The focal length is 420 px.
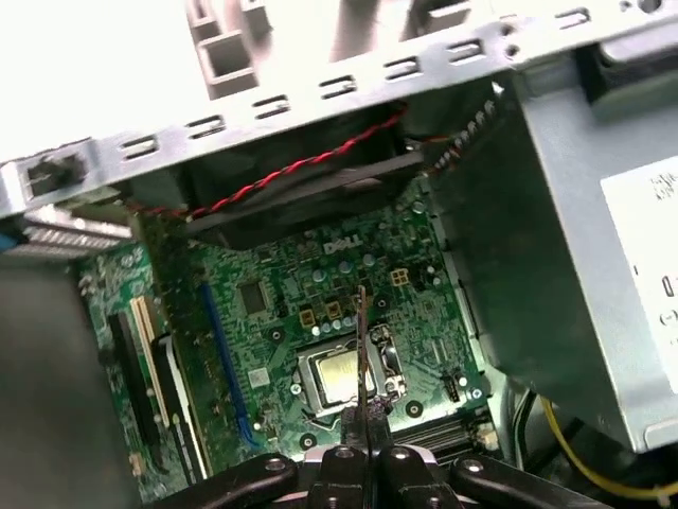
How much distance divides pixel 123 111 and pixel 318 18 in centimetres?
15.8

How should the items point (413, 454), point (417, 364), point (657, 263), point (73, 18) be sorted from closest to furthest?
point (413, 454) < point (657, 263) < point (417, 364) < point (73, 18)

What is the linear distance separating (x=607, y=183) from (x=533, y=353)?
0.094m

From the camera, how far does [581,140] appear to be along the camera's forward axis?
0.489 feet

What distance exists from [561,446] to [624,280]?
0.500ft

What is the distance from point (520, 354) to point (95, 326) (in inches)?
10.75

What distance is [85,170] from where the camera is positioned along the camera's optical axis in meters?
0.133

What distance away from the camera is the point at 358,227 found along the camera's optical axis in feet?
0.956

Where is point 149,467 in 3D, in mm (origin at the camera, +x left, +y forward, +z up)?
(127, 282, -140)

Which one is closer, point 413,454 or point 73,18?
point 413,454

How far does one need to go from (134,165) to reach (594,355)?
0.566ft

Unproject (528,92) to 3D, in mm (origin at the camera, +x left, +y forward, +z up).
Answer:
(-69, 150, 60)

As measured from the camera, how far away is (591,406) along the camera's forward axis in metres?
0.165

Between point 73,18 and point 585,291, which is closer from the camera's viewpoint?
point 585,291

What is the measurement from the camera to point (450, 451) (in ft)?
0.916

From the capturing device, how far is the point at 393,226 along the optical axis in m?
0.291

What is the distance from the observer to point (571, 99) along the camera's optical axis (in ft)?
0.491

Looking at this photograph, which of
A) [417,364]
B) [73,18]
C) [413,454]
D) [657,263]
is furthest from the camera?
[73,18]

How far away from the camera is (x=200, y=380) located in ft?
0.764

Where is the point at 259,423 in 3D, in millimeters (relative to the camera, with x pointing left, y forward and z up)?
(52, 278, -108)

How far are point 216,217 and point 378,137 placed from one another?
0.064 meters

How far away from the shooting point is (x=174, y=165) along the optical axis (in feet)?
0.458
